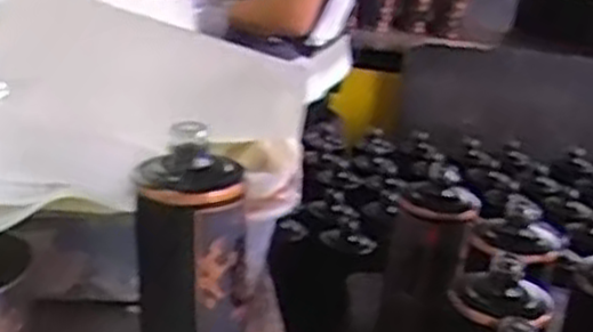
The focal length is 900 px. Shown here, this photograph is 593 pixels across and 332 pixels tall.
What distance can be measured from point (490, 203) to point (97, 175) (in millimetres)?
925

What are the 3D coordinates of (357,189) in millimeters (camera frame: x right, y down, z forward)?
(104, 41, 1535)

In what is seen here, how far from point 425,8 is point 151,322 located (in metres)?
2.275

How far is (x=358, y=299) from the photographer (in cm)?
105.6

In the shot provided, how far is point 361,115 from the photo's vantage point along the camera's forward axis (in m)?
2.342

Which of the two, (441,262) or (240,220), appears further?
(441,262)

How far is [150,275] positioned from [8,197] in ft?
0.454

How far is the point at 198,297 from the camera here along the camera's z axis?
61.3 cm

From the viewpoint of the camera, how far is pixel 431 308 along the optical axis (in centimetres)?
84.5

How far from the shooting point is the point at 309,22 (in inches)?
75.17

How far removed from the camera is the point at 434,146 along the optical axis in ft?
5.598

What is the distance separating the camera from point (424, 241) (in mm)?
860

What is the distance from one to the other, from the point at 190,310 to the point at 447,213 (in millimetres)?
331

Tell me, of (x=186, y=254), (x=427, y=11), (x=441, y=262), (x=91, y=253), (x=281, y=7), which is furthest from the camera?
(x=427, y=11)

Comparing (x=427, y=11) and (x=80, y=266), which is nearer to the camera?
(x=80, y=266)

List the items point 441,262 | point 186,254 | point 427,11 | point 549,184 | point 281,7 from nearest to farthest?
point 186,254 < point 441,262 < point 549,184 < point 281,7 < point 427,11

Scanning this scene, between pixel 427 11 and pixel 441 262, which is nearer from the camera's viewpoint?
pixel 441 262

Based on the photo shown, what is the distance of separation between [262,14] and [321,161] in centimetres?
51.8

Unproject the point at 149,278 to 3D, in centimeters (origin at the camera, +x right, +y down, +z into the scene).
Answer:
(-10.3, 7.9, 62.6)

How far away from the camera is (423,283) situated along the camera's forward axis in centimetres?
85.1

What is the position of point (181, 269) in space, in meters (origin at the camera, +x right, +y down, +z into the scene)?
(-0.078, 0.070, 0.605)

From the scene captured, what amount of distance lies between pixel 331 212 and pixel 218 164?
76.3 centimetres

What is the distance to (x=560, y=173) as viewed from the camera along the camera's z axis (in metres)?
1.658
